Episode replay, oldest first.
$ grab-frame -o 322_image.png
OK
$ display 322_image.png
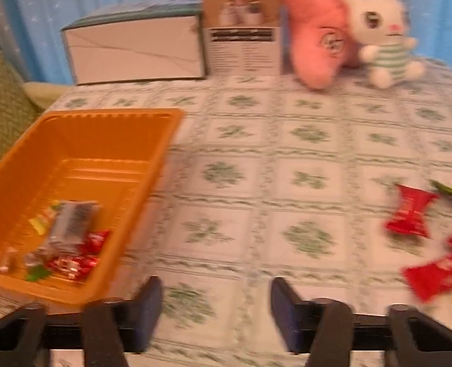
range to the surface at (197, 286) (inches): 12.4
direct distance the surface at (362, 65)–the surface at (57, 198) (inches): 23.4
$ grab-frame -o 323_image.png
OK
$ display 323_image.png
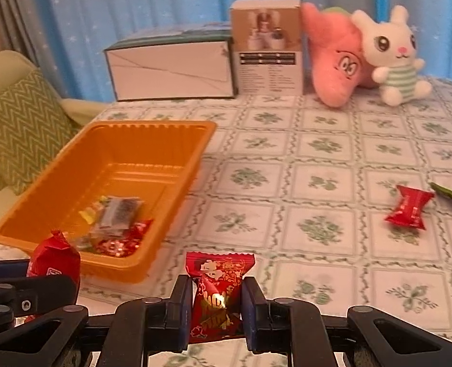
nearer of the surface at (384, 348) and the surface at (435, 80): surface at (384, 348)
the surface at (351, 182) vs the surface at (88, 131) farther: surface at (88, 131)
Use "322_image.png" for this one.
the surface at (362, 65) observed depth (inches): 25.6
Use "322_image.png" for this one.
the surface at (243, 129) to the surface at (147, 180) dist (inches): 8.0
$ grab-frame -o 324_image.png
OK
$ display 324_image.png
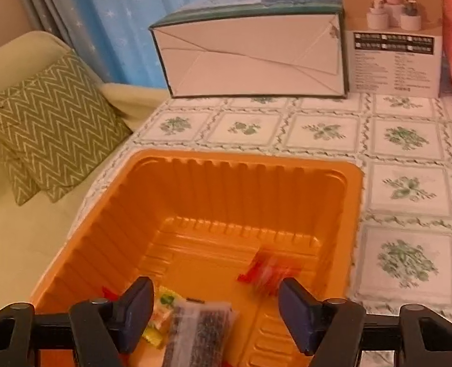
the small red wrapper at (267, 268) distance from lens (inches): 11.4
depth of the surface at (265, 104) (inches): 19.7
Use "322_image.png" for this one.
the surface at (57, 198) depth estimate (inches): 16.5
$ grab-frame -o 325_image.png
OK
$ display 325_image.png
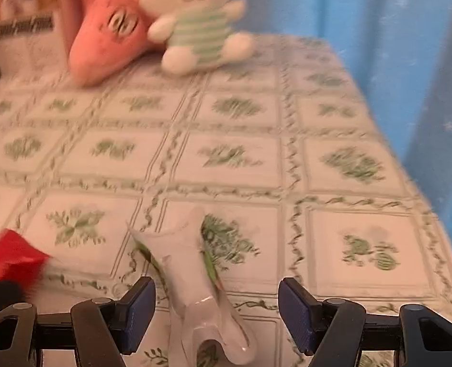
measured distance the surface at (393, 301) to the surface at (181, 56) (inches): 13.3
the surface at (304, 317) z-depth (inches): 3.9
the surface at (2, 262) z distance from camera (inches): 6.5
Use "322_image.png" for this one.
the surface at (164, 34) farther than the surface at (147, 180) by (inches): 10.1
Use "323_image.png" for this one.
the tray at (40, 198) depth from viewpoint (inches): 17.0
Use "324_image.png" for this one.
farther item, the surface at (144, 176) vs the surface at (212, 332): surface at (144, 176)
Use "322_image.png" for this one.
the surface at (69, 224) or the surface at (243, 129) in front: surface at (69, 224)
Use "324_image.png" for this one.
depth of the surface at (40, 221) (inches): 37.7
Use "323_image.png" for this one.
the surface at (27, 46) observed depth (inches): 54.0
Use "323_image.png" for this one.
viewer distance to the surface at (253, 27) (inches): 25.2
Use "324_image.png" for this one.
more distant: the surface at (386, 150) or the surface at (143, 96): surface at (143, 96)
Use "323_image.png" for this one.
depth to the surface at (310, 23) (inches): 24.5
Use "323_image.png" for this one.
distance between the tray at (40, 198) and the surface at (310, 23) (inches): 21.8
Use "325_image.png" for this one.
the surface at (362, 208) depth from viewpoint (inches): 9.8
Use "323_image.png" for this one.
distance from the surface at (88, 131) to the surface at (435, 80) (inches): 30.2
